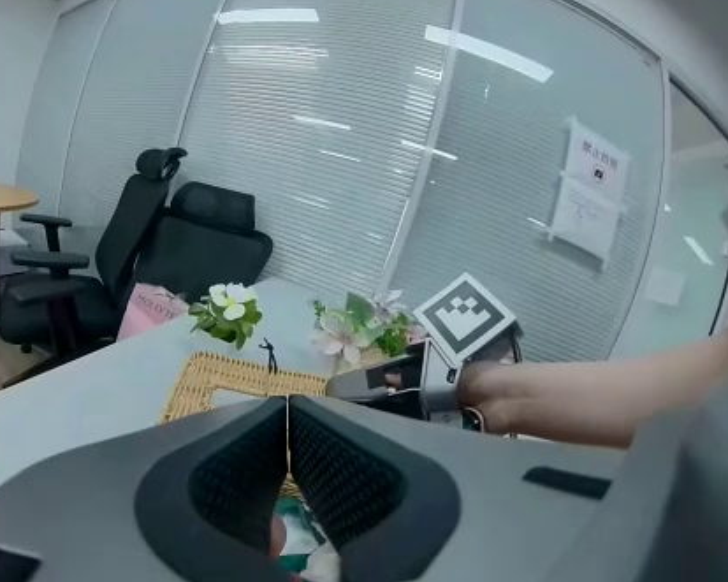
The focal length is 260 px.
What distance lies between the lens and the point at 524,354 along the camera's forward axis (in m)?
1.080

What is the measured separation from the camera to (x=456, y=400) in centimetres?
21.4

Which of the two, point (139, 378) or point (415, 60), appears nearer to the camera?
point (139, 378)

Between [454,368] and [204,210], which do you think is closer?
[454,368]

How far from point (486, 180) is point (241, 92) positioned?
1.073 meters

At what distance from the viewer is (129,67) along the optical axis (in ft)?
2.743

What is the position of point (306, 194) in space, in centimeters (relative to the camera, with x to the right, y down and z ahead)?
(-21.1, -38.0, 98.2)

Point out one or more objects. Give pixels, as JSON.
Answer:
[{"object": "window blinds", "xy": [324, 141]}]

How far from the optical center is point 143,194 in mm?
783

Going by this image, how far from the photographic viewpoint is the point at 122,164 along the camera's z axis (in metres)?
0.965

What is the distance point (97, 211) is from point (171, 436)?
1.869 m

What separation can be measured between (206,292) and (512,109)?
1.352 metres

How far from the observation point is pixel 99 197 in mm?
1009

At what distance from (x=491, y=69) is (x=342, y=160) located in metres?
0.726

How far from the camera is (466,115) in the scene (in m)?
0.909

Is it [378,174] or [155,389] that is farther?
[378,174]

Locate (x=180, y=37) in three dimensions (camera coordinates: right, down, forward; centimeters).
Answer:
(-86.7, -136.6, 81.6)

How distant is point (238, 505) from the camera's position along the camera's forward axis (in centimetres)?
6.5
